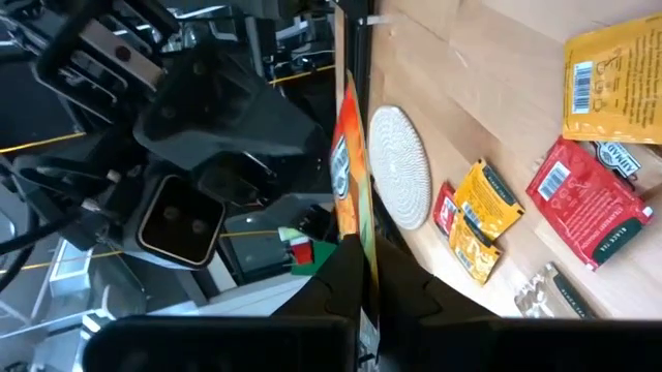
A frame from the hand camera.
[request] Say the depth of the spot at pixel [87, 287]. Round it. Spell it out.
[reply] two hundred eighty-five centimetres
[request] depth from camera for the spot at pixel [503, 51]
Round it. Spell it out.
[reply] twenty-seven centimetres
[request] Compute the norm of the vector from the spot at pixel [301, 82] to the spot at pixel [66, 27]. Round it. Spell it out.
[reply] two hundred twenty-nine centimetres
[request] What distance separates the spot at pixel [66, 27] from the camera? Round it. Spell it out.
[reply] thirteen centimetres
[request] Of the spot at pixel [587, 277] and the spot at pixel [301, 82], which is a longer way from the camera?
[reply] the spot at pixel [301, 82]
